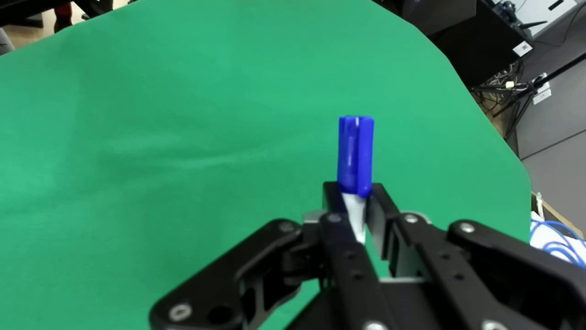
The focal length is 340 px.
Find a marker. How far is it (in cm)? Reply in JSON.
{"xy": [357, 126], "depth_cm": 15.7}
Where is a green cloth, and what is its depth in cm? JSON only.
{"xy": [174, 104], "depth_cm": 36.4}
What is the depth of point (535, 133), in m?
2.218
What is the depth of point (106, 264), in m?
0.269
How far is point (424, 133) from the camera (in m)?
0.571
